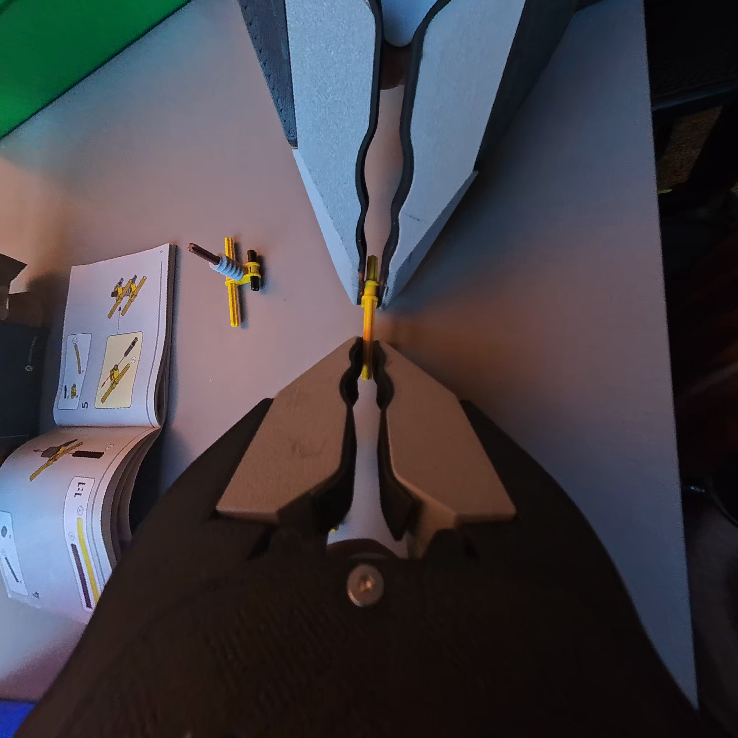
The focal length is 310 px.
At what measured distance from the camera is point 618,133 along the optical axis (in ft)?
0.428

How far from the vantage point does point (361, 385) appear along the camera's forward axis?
0.156 meters

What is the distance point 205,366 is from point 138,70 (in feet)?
0.811

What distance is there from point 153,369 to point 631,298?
25.3 centimetres

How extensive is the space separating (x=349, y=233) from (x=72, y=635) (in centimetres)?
30.7

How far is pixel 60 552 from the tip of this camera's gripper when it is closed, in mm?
209

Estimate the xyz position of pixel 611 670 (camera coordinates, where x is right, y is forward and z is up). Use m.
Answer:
(0.033, 0.042, -0.041)

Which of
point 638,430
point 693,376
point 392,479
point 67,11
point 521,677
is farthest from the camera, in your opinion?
point 67,11

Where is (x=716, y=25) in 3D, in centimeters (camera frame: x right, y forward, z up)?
(17.4, 15.5, 17.2)

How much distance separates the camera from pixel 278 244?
0.182m

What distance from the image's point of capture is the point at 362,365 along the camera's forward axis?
138 mm

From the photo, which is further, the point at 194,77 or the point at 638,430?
the point at 194,77

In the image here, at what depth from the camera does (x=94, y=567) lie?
0.545ft

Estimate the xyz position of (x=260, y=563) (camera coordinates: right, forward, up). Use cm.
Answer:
(-1.8, 5.2, -3.3)

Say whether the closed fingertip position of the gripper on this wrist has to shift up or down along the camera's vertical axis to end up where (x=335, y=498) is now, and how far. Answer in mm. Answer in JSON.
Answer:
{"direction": "down", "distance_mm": 45}

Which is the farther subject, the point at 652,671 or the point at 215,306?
the point at 215,306

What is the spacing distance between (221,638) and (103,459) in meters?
0.183

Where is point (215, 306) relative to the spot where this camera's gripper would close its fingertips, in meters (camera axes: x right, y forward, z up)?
(-0.096, 0.040, 0.024)

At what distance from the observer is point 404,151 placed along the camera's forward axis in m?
0.110

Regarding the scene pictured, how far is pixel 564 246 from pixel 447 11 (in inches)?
3.61

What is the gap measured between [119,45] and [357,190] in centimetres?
30.0

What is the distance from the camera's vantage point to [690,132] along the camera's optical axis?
2.393 ft

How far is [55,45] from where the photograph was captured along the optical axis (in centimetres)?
23.4

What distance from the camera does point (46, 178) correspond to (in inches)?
10.43

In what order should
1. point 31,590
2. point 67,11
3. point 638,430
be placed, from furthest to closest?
1. point 67,11
2. point 31,590
3. point 638,430

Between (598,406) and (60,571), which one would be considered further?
(60,571)

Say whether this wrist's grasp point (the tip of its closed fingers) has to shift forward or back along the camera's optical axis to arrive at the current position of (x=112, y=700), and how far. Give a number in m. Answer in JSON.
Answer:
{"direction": "back", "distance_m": 0.113}
